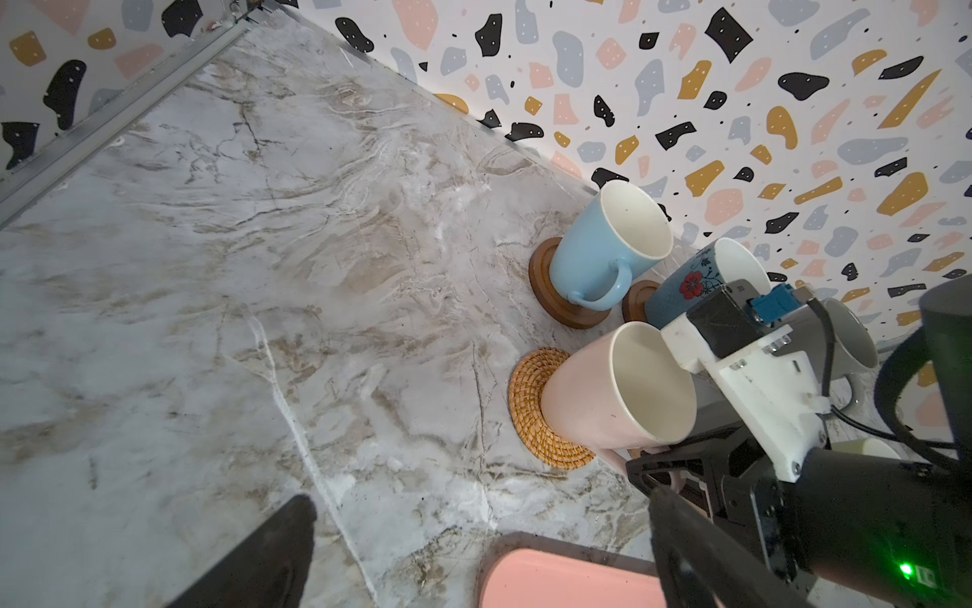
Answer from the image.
**Question:** How much left-right adjustment before the fingers are lined up with the round woven rattan coaster @ (530, 421)?
A) 0.045 m to the right
B) 0.045 m to the left
**Answer:** A

**Question:** In the direction the fingers point, how far is the dark blue ceramic mug @ (679, 294) ahead of the jaws?
A) 1.117 m
B) 0.273 m
C) 2.260 m
D) 0.552 m
**Answer:** B

**Question:** Estimate the left/right move needed to align the gripper with the dark blue ceramic mug @ (679, 294).
A) 0.213 m to the right
B) 0.213 m to the left
**Answer:** A

**Question:** What is the forward (approach-axis) distance from the jaw tips to the round woven rattan coaster @ (530, 421)?
A) 0.080 m
B) 0.354 m
C) 0.168 m
**Answer:** C

